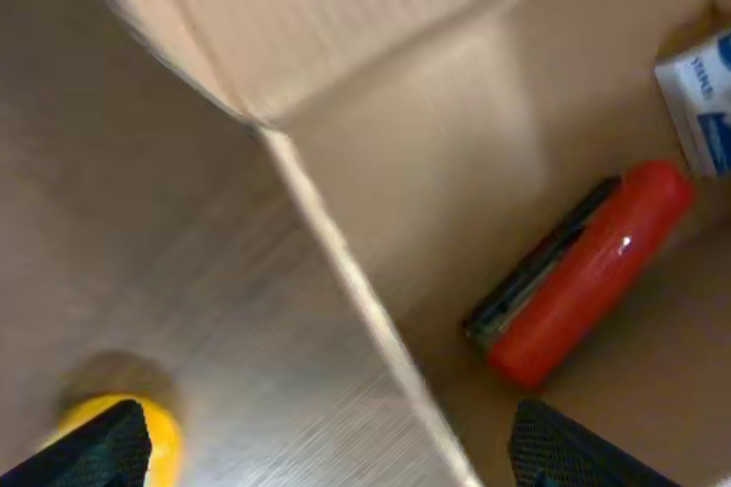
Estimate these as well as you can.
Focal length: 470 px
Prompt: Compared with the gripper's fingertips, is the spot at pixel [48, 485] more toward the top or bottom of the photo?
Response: bottom

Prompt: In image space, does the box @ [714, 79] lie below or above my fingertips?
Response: above

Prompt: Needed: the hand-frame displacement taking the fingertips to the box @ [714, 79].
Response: 150 mm to the right, then 56 mm up, then 124 mm forward

